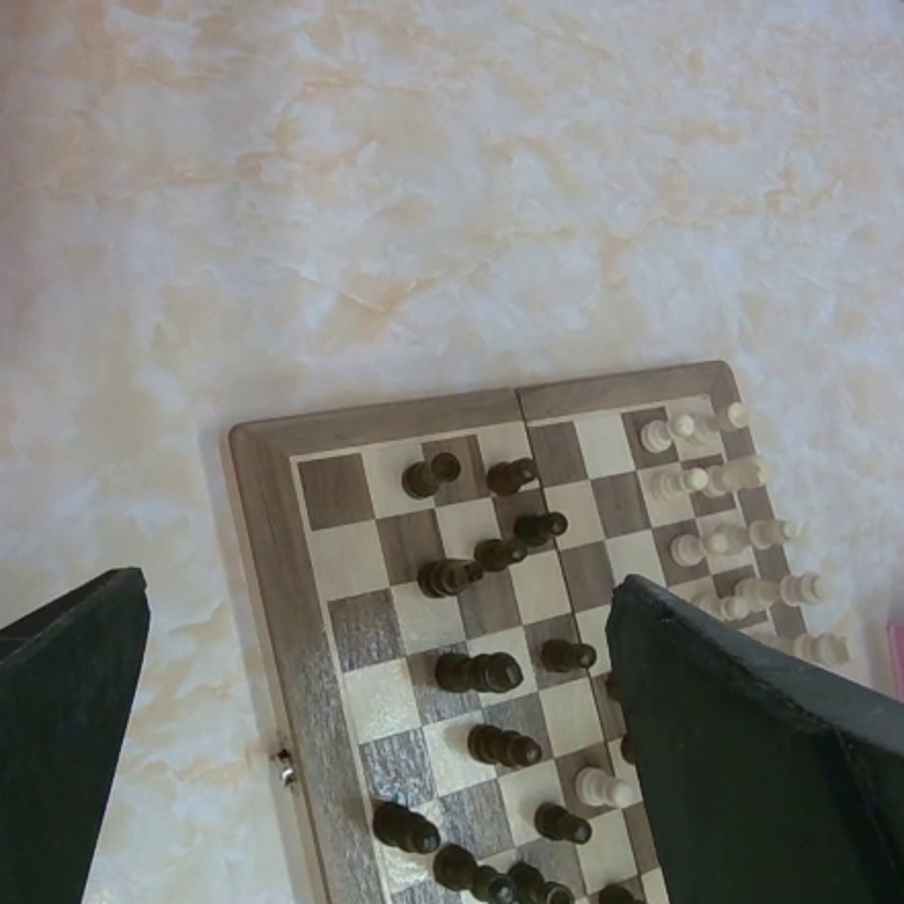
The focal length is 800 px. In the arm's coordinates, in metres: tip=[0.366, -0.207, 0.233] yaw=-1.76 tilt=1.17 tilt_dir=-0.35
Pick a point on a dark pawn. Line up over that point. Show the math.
Dark pawn: at (460, 872)
Where the gripper would land: (198, 662)
Offset right in the picture ≈ 0.103 m
Offset up in the picture ≈ -0.083 m
Picture right, in the arm's axes = (cos(yaw), sin(yaw)) = (cos(-1.76), sin(-1.76)) = (-0.188, -0.982)
Picture up, in the arm's axes = (-sin(yaw), cos(yaw)) = (0.982, -0.188)
Move = offset right · picture right + offset up · picture up = 0.103 · (-0.188, -0.982) + (-0.083) · (0.982, -0.188) = (-0.101, -0.086) m
Target = tip + move = (0.366, -0.207) + (-0.101, -0.086) = (0.265, -0.293) m
Length of the move = √((-0.101)² + (-0.086)²) = 0.133 m
Lined up before moving (within 0.02 m)? 0.133 ≥ 0.02, so no
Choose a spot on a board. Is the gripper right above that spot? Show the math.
Board: at (341, 542)
Where the gripper would land: (198, 662)
Offset right in the picture ≈ 0.055 m
Offset up in the picture ≈ 0.051 m
Picture right, in the arm's axes = (cos(yaw), sin(yaw)) = (cos(-1.76), sin(-1.76)) = (-0.188, -0.982)
Picture up, in the arm's axes = (-sin(yaw), cos(yaw)) = (0.982, -0.188)
Move = offset right · picture right + offset up · picture up = 0.055 · (-0.188, -0.982) + 0.051 · (0.982, -0.188) = (0.040, -0.064) m
Target = tip + move = (0.366, -0.207) + (0.040, -0.064) = (0.406, -0.271) m
Length of the move = √(0.040² + (-0.064)²) = 0.075 m
Lined up (within 0.02 m)? 0.075 ≥ 0.02, so no
